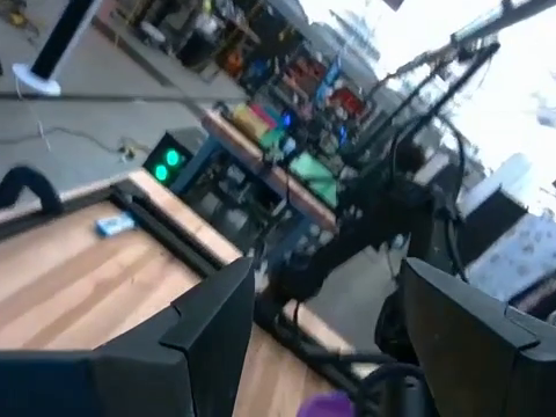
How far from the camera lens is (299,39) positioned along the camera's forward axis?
491.4 centimetres

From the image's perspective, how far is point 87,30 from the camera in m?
4.315

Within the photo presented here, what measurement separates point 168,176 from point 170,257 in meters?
1.649

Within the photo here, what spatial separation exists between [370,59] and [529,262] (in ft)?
9.642

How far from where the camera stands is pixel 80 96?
300.5cm

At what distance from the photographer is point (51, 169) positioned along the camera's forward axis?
83.29 inches

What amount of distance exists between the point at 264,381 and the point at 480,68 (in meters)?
1.617

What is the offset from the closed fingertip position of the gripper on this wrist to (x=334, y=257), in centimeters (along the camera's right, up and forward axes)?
(8.1, -6.4, 52.9)

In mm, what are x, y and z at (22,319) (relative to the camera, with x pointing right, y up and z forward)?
(-292, -127, 441)

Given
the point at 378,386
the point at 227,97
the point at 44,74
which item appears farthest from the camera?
the point at 227,97

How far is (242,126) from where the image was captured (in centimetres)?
187.9

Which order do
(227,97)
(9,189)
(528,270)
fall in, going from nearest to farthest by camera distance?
(9,189) < (528,270) < (227,97)

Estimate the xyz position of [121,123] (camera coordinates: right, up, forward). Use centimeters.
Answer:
(-128.0, 69.7, 313.7)

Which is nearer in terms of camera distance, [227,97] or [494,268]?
[494,268]

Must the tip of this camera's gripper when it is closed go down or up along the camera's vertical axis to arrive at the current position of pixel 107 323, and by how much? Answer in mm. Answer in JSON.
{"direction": "down", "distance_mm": 134}

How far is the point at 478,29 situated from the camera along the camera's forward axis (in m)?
2.606

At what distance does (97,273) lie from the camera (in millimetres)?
565

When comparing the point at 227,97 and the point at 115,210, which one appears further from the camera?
the point at 227,97

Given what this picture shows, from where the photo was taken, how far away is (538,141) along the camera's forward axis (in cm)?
424.6

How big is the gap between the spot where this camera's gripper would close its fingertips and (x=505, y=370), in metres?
0.054

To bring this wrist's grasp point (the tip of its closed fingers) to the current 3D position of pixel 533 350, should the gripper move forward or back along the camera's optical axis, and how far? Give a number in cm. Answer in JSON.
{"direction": "back", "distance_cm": 5.3}

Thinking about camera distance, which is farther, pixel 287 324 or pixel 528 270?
pixel 528 270

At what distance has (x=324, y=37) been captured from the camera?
15.637ft

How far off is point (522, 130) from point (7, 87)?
4967 mm

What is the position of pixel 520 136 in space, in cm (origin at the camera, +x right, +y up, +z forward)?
(290.1, 86.7, 431.1)

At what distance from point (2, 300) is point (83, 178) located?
200.4 cm
